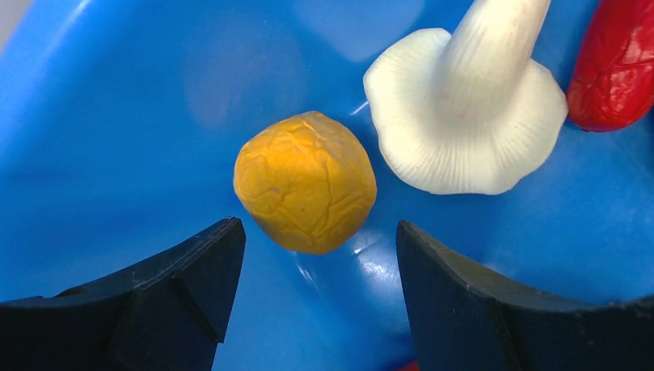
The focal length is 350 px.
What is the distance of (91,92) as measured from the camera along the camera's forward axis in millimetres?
90

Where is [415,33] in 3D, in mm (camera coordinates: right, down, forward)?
(38, -66, 151)

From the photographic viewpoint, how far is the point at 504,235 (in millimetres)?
161

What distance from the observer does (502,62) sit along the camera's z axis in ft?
0.385

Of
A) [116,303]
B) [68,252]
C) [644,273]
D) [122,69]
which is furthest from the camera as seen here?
[644,273]

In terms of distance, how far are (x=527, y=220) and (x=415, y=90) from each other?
0.078 metres

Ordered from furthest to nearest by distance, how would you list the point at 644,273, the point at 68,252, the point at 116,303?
the point at 644,273 → the point at 68,252 → the point at 116,303

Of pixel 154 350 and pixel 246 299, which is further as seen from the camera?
pixel 246 299

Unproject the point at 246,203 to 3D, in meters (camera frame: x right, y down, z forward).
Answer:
(-0.034, 0.008, 0.147)

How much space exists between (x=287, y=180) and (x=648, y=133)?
0.144 meters

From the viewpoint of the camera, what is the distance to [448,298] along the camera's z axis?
82 millimetres

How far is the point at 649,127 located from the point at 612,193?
0.028 metres

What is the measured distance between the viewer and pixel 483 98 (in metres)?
0.125

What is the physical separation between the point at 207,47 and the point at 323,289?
0.144 m

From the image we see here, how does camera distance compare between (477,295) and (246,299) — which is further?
(246,299)

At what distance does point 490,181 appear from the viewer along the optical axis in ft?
0.483

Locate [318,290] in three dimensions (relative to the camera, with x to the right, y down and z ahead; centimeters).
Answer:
(-0.5, 6.0, 20.0)

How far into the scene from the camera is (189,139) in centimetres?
13.3

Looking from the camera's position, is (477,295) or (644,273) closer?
(477,295)

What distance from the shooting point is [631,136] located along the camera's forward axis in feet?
0.454

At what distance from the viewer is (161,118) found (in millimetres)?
115

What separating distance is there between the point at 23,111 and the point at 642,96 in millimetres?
186
